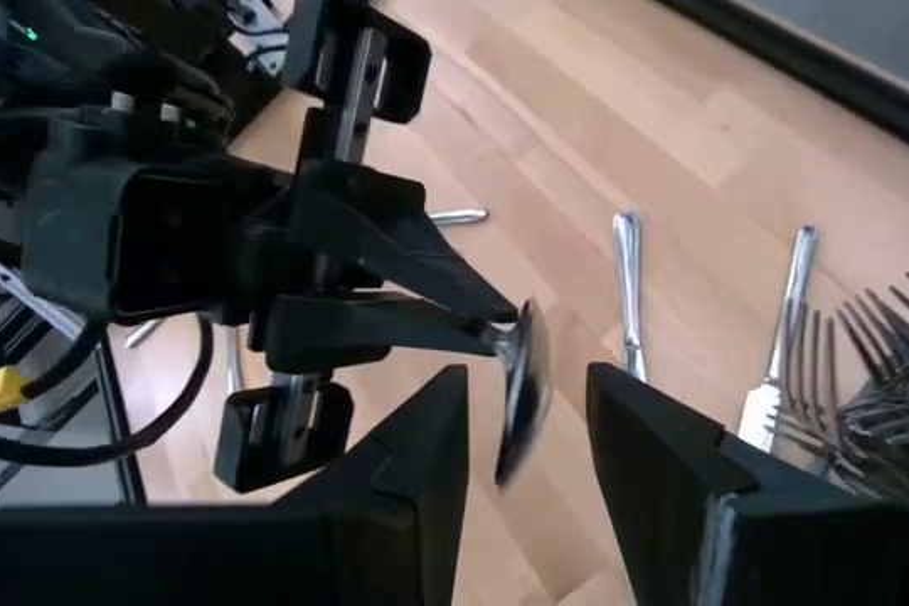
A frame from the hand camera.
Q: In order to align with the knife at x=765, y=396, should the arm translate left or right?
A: right
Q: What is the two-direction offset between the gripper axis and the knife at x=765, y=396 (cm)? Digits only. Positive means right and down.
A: 17.5, 12.7
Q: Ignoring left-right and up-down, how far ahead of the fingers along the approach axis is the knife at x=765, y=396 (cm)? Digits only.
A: 21.2
